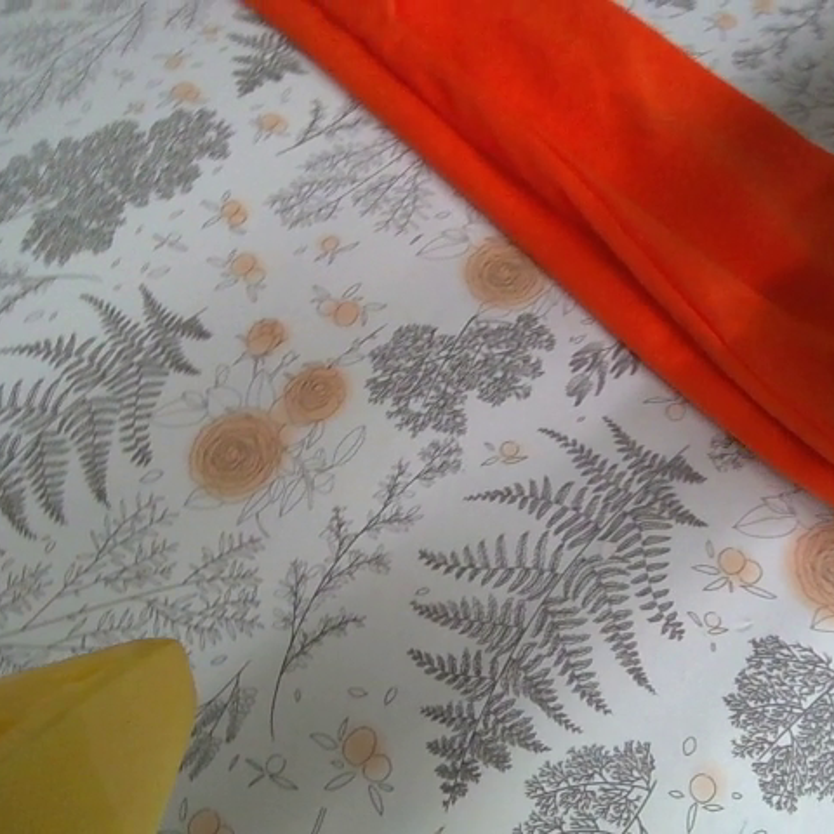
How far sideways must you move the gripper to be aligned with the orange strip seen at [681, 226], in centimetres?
Right: 7.6 cm.
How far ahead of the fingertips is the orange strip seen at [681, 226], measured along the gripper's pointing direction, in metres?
About 0.259 m.
